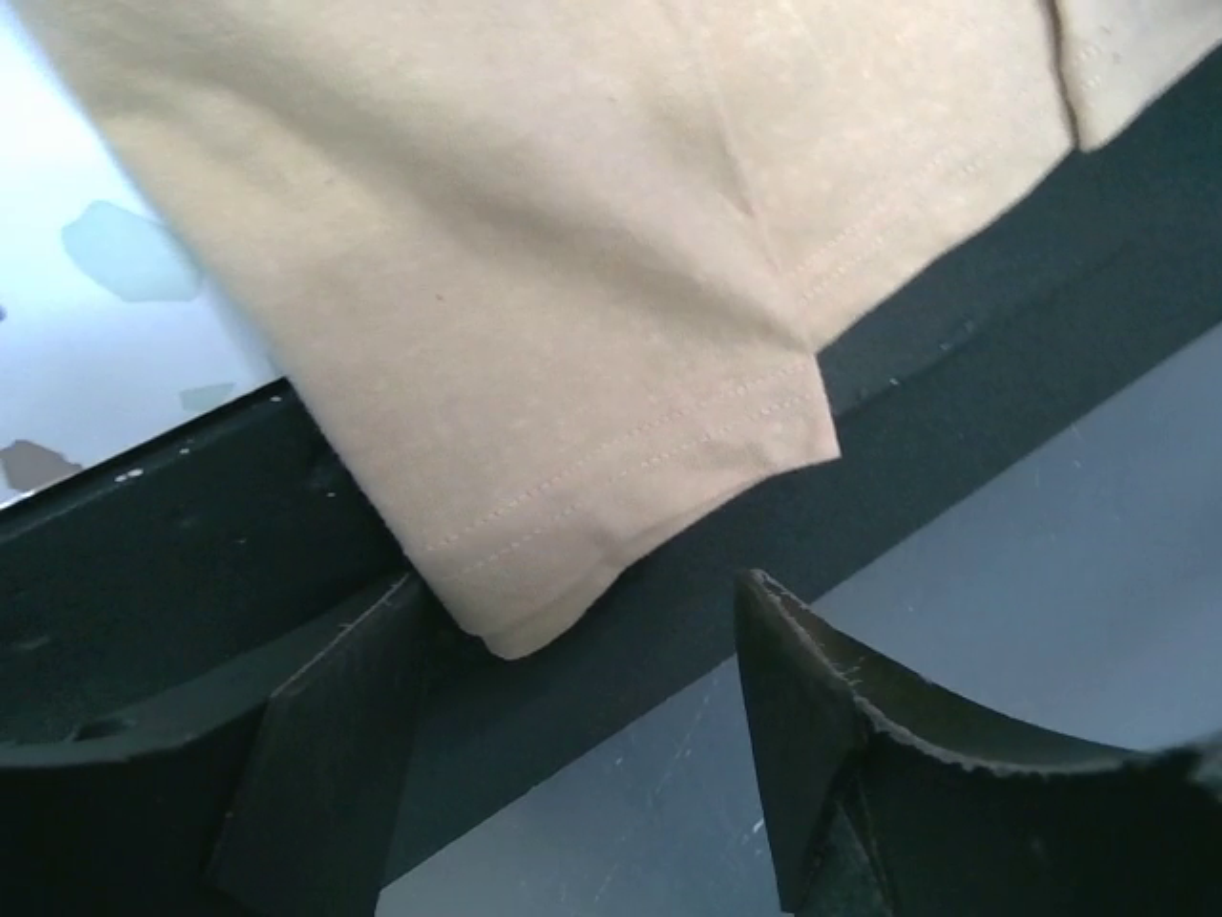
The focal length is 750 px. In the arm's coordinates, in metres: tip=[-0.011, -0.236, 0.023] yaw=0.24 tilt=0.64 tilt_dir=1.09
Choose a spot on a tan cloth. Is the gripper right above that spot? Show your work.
Tan cloth: at (545, 247)
Going straight down, the gripper lands at: (573, 577)
Gap right in the picture: about -0.002 m
Gap up in the picture: about 0.064 m
Picture right, in the arm's axes = (cos(yaw), sin(yaw)) = (cos(0.24), sin(0.24)) = (0.971, 0.238)
Picture up, in the arm's axes = (-sin(yaw), cos(yaw)) = (-0.238, 0.971)
Move = gap right * picture right + gap up * picture up = -0.002 * (0.971, 0.238) + 0.064 * (-0.238, 0.971) = (-0.017, 0.062) m
Target = tip + move = (-0.011, -0.236) + (-0.017, 0.062) = (-0.028, -0.174) m
Length of the move = sqrt((-0.017)^2 + 0.062^2) = 0.064 m
Lined up (within 0.02 m)? 0.064 >= 0.02, so no
